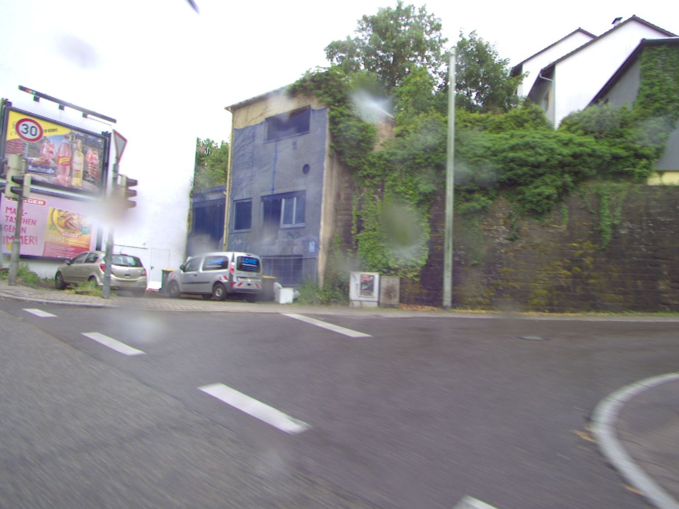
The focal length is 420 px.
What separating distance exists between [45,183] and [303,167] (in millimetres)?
10960

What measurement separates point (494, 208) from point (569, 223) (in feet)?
10.1

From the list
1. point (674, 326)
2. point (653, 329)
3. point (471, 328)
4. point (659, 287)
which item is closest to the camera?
point (471, 328)

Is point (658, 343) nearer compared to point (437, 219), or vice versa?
point (658, 343)

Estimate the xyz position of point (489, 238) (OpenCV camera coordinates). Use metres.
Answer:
(6.30, -0.63, 17.19)

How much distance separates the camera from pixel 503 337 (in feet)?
29.3

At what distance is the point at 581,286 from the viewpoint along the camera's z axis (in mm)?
16011

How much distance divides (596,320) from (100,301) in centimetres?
1470

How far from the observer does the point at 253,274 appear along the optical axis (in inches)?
626

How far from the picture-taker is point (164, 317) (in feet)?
28.2

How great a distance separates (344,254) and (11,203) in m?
13.3

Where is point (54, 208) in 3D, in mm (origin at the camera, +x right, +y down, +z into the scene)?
(-12283, -1906, 18893)

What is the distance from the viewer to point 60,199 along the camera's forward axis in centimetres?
1905

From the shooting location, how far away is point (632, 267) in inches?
625

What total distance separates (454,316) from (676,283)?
361 inches

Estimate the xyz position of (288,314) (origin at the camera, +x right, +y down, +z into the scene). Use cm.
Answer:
(-135, 155, 1127)

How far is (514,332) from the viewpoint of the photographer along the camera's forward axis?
987 cm

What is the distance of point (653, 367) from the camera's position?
6.28 m

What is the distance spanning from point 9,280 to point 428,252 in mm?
13885

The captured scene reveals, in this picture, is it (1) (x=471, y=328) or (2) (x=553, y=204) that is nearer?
(1) (x=471, y=328)

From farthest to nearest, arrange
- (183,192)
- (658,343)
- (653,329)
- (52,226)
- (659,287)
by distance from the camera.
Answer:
(183,192) → (52,226) → (659,287) → (653,329) → (658,343)

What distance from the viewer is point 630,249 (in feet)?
52.7
